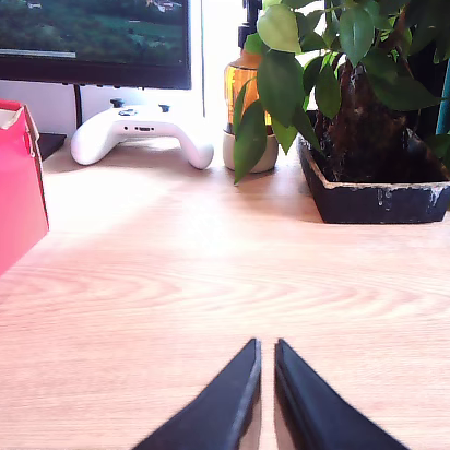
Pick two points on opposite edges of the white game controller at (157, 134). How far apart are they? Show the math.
Real size ~ 14.6 cm
Edges: (76, 131), (208, 136)
Size in the image = sqrt((208 - 76)**2 + (136 - 131)**2) = 132 px
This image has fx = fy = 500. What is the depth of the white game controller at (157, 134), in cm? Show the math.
Depth = focal length * real size / size in the image = 500 * 14.6 / 132 = 55.3 cm
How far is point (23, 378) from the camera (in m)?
0.293
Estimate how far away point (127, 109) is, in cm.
57.5
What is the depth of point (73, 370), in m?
0.300
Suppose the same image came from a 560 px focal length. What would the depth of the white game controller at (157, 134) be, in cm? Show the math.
Depth = focal length * real size / size in the image = 560 * 14.6 / 132 = 61.9 cm
